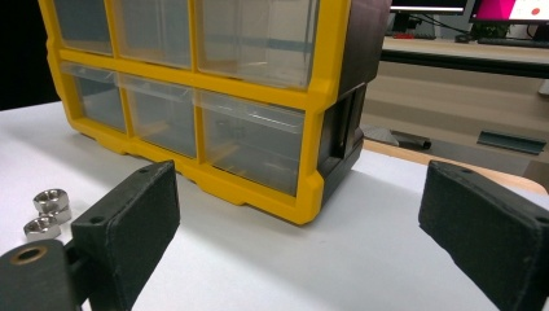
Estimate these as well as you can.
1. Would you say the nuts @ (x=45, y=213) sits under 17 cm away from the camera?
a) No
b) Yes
a) No
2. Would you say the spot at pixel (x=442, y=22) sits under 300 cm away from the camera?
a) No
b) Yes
b) Yes
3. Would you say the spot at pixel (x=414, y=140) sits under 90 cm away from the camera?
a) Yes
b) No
b) No
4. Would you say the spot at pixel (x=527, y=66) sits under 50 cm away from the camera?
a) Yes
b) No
b) No
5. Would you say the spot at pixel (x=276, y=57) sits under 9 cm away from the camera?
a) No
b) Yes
a) No
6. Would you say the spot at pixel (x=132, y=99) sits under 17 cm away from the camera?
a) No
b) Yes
a) No
